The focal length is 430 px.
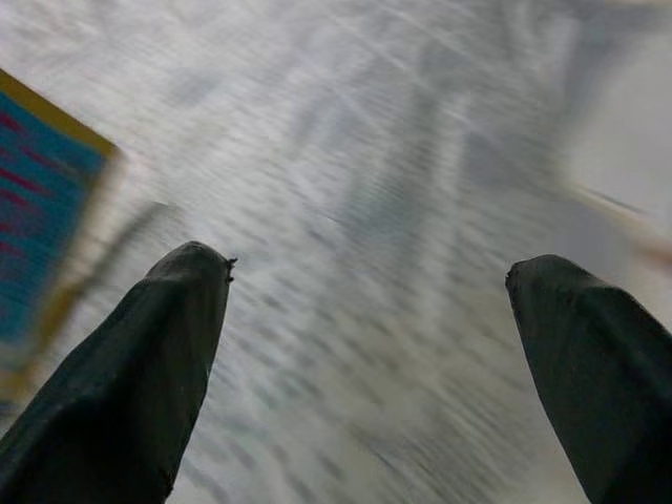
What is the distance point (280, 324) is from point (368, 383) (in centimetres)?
5.9

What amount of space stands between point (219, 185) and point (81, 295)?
120 millimetres

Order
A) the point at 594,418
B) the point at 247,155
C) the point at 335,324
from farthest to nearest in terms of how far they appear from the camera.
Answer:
the point at 247,155 > the point at 335,324 > the point at 594,418

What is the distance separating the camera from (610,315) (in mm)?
69

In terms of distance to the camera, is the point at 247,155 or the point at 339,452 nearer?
the point at 339,452

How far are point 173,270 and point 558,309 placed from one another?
0.237 ft

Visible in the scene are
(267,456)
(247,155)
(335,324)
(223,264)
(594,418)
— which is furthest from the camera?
(247,155)

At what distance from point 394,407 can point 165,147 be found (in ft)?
0.900

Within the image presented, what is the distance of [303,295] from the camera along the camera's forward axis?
257mm

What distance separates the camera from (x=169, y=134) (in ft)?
1.200

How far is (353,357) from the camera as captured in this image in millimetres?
233

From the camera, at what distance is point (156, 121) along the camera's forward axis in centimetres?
37.9

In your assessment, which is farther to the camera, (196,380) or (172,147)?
(172,147)

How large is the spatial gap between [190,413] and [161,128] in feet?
1.129

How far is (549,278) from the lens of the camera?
85 mm

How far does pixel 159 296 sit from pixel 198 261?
0.018 m

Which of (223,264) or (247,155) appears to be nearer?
(223,264)

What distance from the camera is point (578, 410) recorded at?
2.96 inches

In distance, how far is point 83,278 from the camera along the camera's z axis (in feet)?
0.856

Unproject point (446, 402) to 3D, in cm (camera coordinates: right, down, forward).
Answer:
(5.7, 7.9, 22.1)

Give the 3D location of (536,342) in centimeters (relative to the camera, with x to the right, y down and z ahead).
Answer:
(4.2, 2.0, 9.0)

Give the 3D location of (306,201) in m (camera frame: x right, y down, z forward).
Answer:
(-0.022, -0.035, 0.313)

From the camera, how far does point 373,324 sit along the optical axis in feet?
0.812
